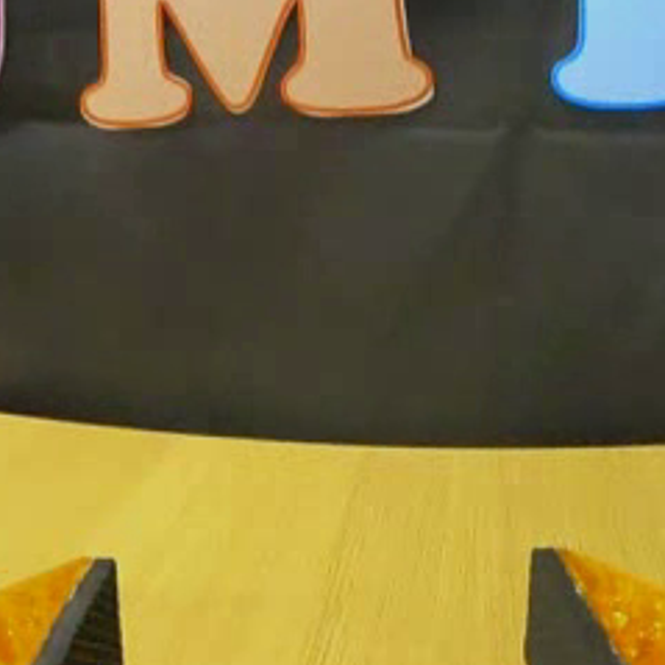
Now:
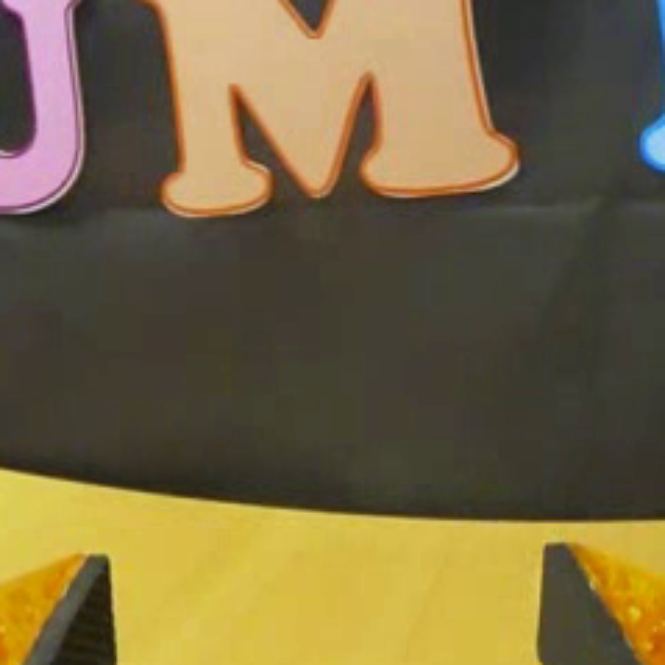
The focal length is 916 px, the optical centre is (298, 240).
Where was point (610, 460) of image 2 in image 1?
[514, 381]
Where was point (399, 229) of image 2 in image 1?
[313, 147]
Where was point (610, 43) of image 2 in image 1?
out of view
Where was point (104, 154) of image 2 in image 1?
[22, 63]
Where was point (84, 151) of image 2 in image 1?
[2, 60]
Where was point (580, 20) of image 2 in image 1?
out of view
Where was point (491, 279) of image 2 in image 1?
[400, 197]
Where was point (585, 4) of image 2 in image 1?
out of view
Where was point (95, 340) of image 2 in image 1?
out of view
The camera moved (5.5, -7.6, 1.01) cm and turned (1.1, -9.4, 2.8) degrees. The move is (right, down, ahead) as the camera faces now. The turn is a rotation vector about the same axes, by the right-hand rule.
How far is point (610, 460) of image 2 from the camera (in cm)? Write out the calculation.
Match in image 1: (514, 381)
Lens distortion: too large to triangulate
Depth ≈ 77.0 cm
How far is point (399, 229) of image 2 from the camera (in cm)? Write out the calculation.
Match in image 1: (313, 147)
Lens distortion: too large to triangulate
Depth ≈ 82.6 cm
